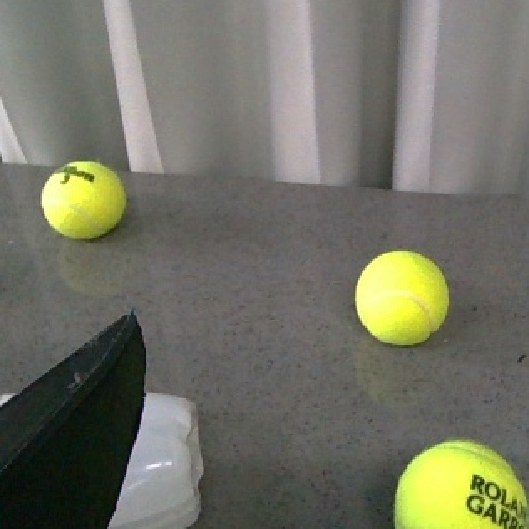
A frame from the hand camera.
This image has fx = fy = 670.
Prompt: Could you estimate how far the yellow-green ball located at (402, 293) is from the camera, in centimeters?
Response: Somewhere near 45 centimeters.

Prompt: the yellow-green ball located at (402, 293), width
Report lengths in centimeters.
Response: Looks like 6 centimeters.

